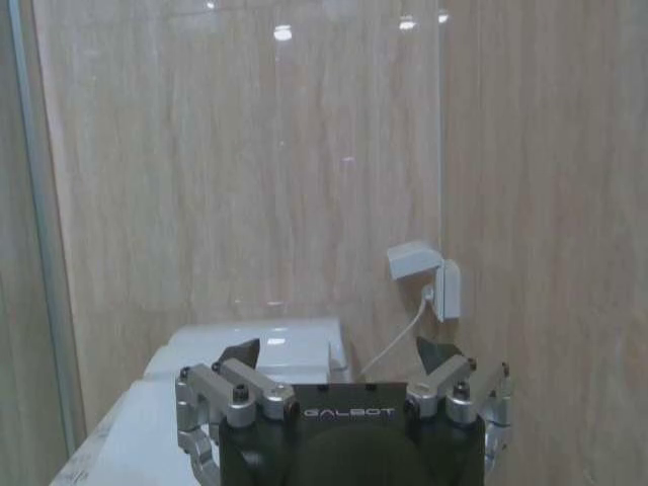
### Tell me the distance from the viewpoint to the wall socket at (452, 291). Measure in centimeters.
The depth is 73.2 cm.

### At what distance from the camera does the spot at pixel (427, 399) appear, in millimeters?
Somewhere near 133 mm.

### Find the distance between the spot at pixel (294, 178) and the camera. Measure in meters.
The spot at pixel (294, 178) sits about 0.866 m away.

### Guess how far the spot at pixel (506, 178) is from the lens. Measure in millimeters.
I'd say 523 mm.

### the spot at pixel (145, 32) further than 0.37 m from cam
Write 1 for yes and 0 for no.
1

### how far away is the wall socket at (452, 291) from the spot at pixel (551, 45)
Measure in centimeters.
Approximately 41.5 cm.

